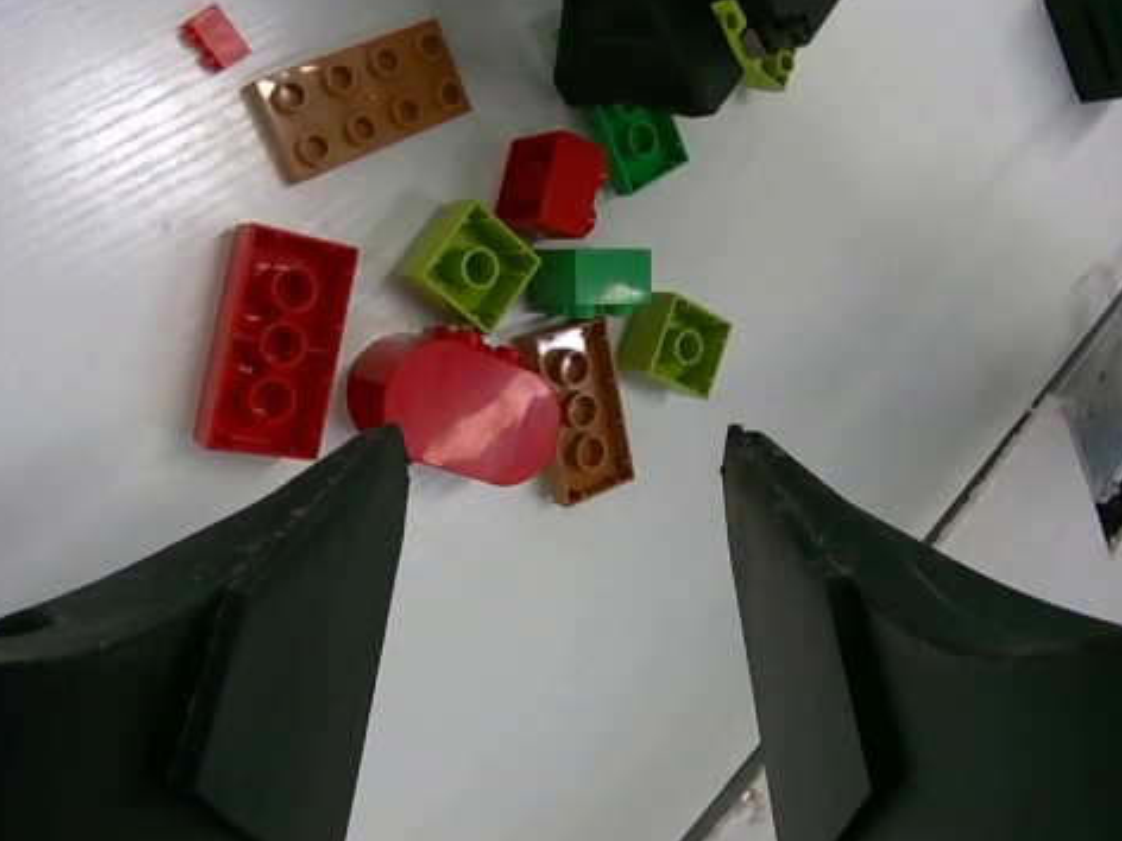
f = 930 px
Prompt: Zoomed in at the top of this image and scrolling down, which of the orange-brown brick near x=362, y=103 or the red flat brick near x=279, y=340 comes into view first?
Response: The orange-brown brick.

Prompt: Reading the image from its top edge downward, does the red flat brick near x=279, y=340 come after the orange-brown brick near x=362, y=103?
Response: Yes.

